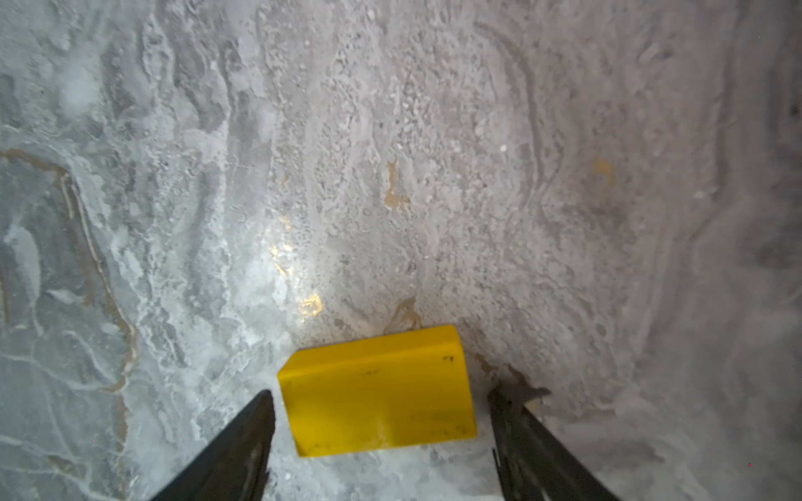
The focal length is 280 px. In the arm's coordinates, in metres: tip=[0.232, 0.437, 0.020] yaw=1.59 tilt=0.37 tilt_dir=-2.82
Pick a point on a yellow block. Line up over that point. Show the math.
Yellow block: pixel (371, 393)
Where the gripper would land: (386, 407)
Offset right in the picture ~ -0.004 m
Offset up in the picture ~ 0.010 m
Picture right, in the arm's axes = (cos(yaw), sin(yaw)) = (cos(1.59), sin(1.59)) = (-0.019, 1.000)
Picture up, in the arm's axes = (-sin(yaw), cos(yaw)) = (-1.000, -0.019)
Move = offset right * picture right + offset up * picture up = -0.004 * (-0.019, 1.000) + 0.010 * (-1.000, -0.019) = (-0.010, -0.004) m
Target = tip + move = (0.232, 0.437) + (-0.010, -0.004) = (0.222, 0.433) m
Length of the move = sqrt((-0.010)**2 + (-0.004)**2) = 0.011 m
Lined up before moving (within 0.02 m)? 0.011 < 0.02, so yes
